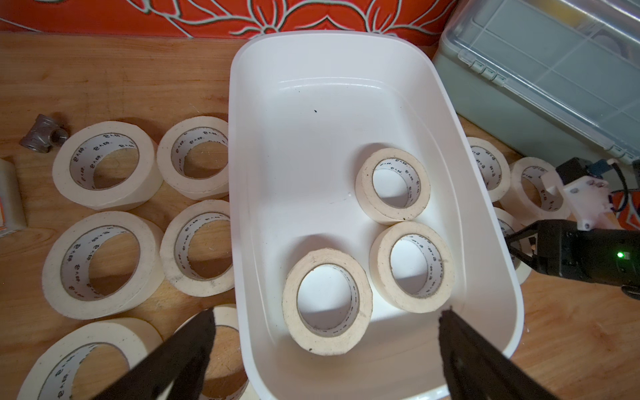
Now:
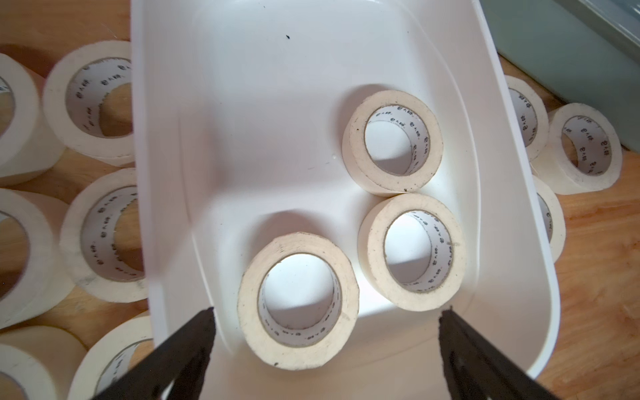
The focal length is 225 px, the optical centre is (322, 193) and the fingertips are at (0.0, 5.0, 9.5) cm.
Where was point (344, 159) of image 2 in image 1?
[357, 196]
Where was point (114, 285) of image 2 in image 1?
[194, 283]
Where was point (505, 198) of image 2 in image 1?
[478, 225]
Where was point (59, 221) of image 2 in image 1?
[160, 236]
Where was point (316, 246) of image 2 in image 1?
[339, 258]
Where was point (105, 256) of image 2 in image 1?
[185, 263]
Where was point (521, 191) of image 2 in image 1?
[488, 221]
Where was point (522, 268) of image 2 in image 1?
[496, 279]
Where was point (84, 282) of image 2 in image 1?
[174, 280]
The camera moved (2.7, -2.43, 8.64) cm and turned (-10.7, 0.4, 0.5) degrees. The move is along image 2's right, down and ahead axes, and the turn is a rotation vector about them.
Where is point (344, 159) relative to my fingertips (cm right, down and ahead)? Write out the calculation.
In image 1: (357, 196)
Lens distortion: small
Corrected for the turn = (357, 196) rotated by (10.7, -0.4, -0.5) degrees = (356, 153)
Parallax in x = 356 - 344 = 12 px
Pixels from centre = 356 - 322 = 34 px
Depth = (focal length · move right - pixels from centre · move ahead) / parallax = (225 · 2.7 - 34 · 8.64) / 12 = (607.5 - 293.76) / 12 = 313.74 / 12 = 26.1 cm
Right of the camera ≈ 2.6 cm
Down from the camera ≈ -3.7 cm
Offset = (right, down, depth) - fingertips = (2.6, -3.7, 26.1) - (0.0, 5.0, 9.5) = (2.6, -8.7, 16.6) cm
Between the fingers? no
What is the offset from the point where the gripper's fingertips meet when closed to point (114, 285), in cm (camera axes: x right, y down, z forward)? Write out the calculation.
In image 1: (194, 283)
Lens distortion: small
Corrected for the turn = (194, 283) rotated by (10.7, -0.4, -0.5) degrees = (200, 238)
Parallax in x = 200 - 114 = 86 px
Pixels from centre = 200 - 322 = -122 px
Depth = (focal length · move right - pixels from centre · move ahead) / parallax = (225 · 2.7 - (-122) · 8.64) / 86 = (607.5 - (-1054.08)) / 86 = 1661.58 / 86 = 19.3 cm
Right of the camera ≈ -18.0 cm
Down from the camera ≈ 7.4 cm
Offset = (right, down, depth) - fingertips = (-18.0, 7.4, 19.3) - (0.0, 5.0, 9.5) = (-18.0, 2.4, 9.8) cm
Between the fingers? no
